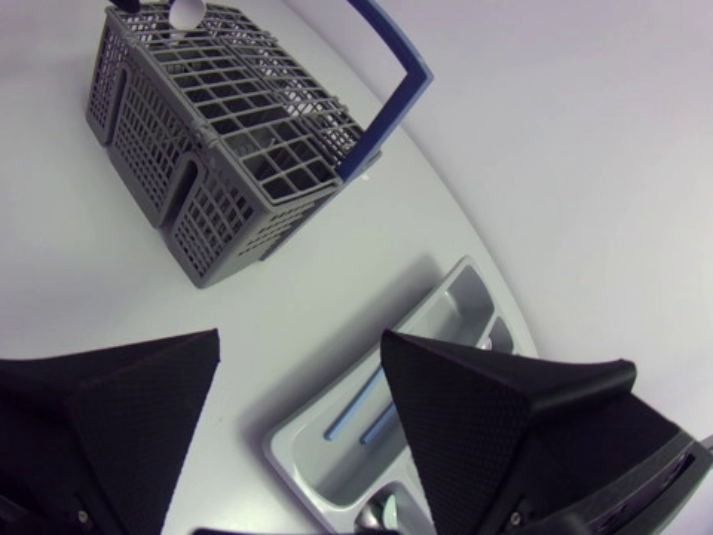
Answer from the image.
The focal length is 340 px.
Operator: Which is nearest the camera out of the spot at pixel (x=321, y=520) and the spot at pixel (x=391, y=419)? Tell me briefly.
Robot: The spot at pixel (x=321, y=520).
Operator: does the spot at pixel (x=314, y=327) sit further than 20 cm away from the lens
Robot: yep
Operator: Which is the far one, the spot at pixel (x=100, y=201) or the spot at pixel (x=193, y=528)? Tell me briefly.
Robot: The farther one is the spot at pixel (x=100, y=201).
